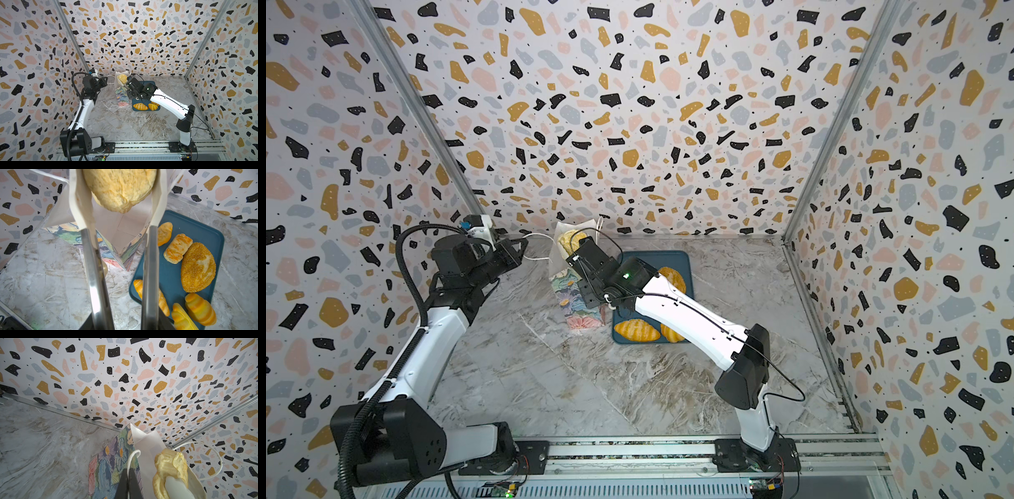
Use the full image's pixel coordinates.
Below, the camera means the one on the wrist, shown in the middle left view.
Q: am i left of the seeded loaf located at <198, 267>
A: yep
Q: am i left of the plaited pastry located at <178, 248>
A: yep
Q: am i left of the croissant located at <163, 302>
A: yep
Q: I'm the arm. In my wrist camera, how far is the croissant located at <163, 302> above or below where I'm pointing?
A: 7.3 in down
